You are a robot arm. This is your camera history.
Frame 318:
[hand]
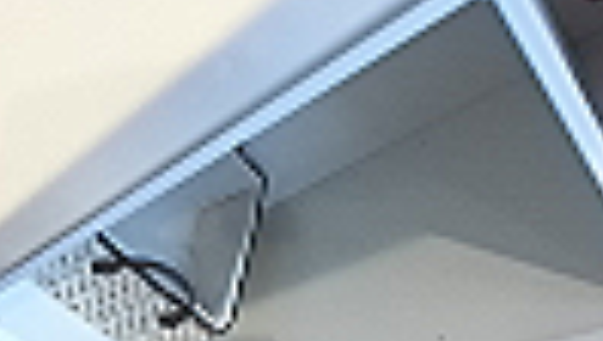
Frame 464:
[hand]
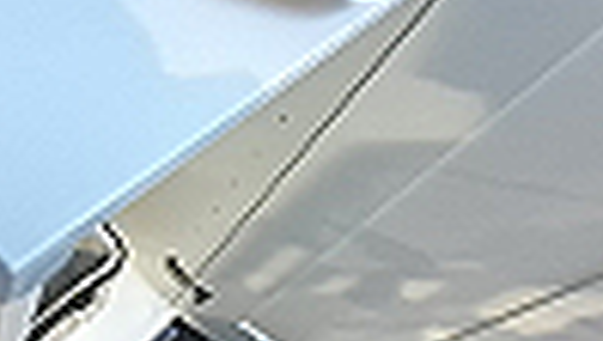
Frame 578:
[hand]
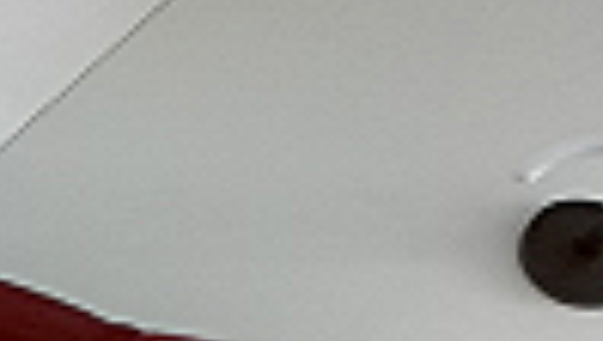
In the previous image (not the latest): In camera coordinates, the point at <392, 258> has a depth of 0.625 m.
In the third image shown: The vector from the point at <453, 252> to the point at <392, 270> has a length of 0.030 m.
